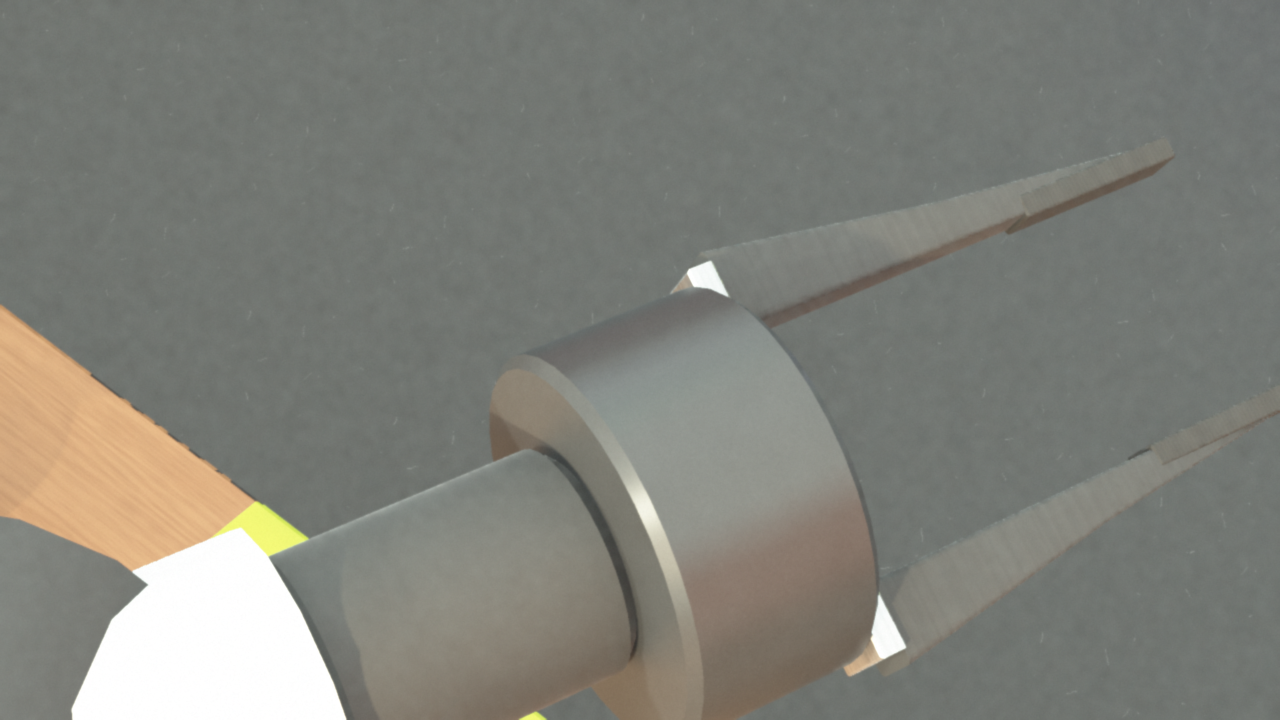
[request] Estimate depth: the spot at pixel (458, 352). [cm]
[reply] 171 cm
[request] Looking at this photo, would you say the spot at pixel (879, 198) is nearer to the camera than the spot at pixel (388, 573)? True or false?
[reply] False
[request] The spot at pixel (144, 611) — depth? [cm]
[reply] 39 cm
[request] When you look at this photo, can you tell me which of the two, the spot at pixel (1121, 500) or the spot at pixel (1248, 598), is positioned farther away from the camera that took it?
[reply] The spot at pixel (1248, 598)
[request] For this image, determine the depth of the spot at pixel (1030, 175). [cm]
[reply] 186 cm
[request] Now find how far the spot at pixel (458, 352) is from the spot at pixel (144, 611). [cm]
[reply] 133 cm
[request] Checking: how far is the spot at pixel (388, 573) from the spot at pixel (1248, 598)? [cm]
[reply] 128 cm
